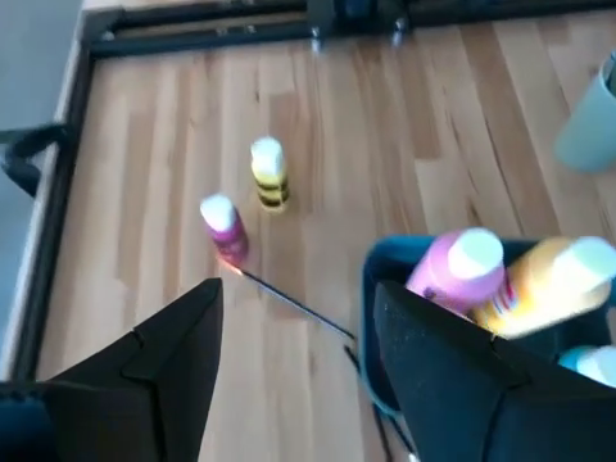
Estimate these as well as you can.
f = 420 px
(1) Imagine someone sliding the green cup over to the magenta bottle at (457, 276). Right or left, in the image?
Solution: Left
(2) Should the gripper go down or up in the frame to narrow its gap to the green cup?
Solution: Up
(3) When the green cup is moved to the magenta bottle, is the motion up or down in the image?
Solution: Down
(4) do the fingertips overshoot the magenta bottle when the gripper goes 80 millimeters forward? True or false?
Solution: False
